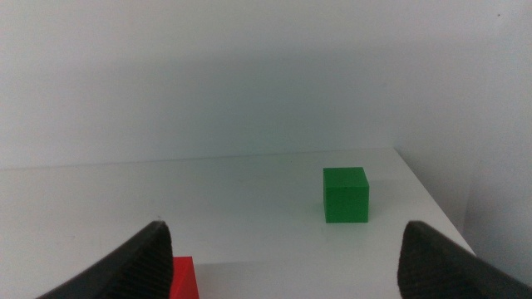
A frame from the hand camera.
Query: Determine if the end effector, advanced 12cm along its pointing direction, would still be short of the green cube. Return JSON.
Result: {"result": true}
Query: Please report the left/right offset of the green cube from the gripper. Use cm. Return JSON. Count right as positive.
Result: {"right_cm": 8.5}
